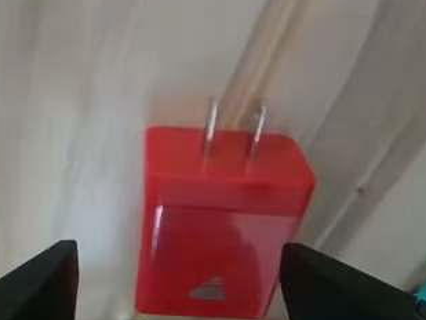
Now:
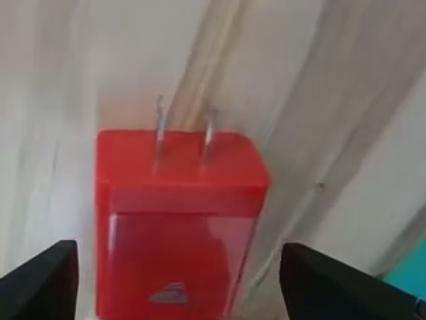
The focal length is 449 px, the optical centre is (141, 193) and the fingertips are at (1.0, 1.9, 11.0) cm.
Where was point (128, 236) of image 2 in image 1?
[171, 229]
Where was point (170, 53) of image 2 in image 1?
[222, 54]
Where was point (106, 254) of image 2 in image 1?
[150, 246]
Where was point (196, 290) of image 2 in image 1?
[233, 287]
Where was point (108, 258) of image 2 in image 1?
[151, 250]
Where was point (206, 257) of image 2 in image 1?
[246, 254]
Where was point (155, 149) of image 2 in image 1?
[204, 146]
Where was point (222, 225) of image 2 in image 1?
[264, 223]
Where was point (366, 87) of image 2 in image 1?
[413, 94]
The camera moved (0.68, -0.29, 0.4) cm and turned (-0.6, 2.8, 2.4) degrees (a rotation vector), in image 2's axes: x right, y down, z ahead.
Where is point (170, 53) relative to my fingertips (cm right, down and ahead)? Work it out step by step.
In image 1: (222, 54)
Lens distortion: small
With the camera's turn undone = (222, 54) rotated by (0.6, -2.8, -2.4) degrees = (194, 47)
Disparity in x = 194 - 170 = 24 px
Pixels from centre = 194 - 141 = 53 px
Depth = (focal length × move right - pixels from centre × move ahead) / disparity = (449 × 0.68 - 53 × 0.4) / 24 = (305.32 - 21.2) / 24 = 284.12 / 24 = 11.8 cm
Right of the camera = (x - centre x) × depth / focal length = (170 - 141) × 11.8 / 449 = 0.8 cm
Down from the camera = (y - centre y) × depth / focal length = (53 - 193) × 11.8 / 449 = -3.7 cm
From the fingertips = (right, down, depth) - fingertips = (0.8, -3.7, 11.8) - (1.0, 1.9, 11.0) = (-0.2, -5.6, 0.8) cm
Is that point where the fingertips would close? no
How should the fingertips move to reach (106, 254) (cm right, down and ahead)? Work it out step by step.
In image 1: (150, 246)
Lens distortion: small
With the camera's turn undone = (150, 246) rotated by (0.6, -2.8, -2.4) degrees = (130, 241)
Disparity in x = 130 - 106 = 24 px
Pixels from centre = 130 - 141 = -11 px
Depth = (focal length × move right - pixels from centre × move ahead) / disparity = (449 × 0.68 - (-11) × 0.4) / 24 = (305.32 - (-4.4)) / 24 = 309.72 / 24 = 12.9 cm
Right of the camera = (x - centre x) × depth / focal length = (106 - 141) × 12.9 / 449 = -1.0 cm
Down from the camera = (y - centre y) × depth / focal length = (254 - 193) × 12.9 / 449 = 1.8 cm
From the fingertips = (right, down, depth) - fingertips = (-1.0, 1.8, 12.9) - (1.0, 1.9, 11.0) = (-2.0, -0.1, 1.9) cm
Is that point where the fingertips would close? no
